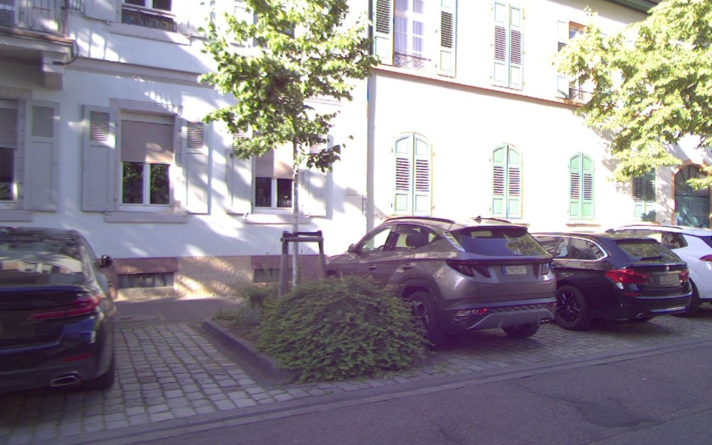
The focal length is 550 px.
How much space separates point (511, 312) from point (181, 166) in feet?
25.0

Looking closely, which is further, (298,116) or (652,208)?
(652,208)

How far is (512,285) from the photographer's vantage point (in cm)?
650

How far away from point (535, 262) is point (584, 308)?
1915mm

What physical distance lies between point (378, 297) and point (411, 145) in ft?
27.2

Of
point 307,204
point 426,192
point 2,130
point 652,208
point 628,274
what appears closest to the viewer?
point 628,274

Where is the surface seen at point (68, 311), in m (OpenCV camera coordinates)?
(-2.25, 0.67, 4.47)

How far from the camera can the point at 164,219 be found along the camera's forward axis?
11291 millimetres

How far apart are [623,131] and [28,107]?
14.2 m

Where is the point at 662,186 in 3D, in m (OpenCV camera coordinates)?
(10.97, -1.22, 18.96)

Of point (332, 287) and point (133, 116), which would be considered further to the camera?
point (133, 116)

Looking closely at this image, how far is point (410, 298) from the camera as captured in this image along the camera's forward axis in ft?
23.4

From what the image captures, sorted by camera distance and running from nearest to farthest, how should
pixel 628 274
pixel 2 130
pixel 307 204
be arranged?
pixel 628 274
pixel 2 130
pixel 307 204

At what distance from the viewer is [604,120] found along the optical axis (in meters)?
14.5

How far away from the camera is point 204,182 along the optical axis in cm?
1165

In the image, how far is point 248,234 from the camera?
12.1m

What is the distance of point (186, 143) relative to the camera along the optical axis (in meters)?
11.5

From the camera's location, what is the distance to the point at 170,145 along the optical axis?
37.6 ft

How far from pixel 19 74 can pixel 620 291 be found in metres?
10.7

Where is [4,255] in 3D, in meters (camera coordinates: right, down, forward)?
(-2.69, 0.24, 4.40)

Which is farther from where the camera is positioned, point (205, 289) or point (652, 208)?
point (652, 208)

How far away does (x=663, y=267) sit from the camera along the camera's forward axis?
7.80 m

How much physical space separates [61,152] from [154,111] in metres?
1.85
